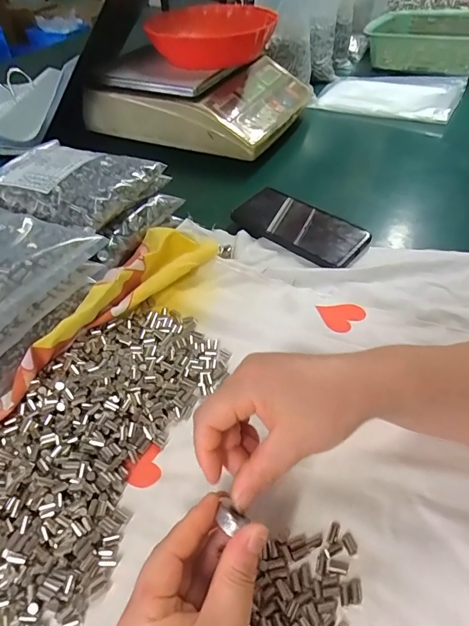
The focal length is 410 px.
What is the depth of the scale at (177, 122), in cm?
69.8
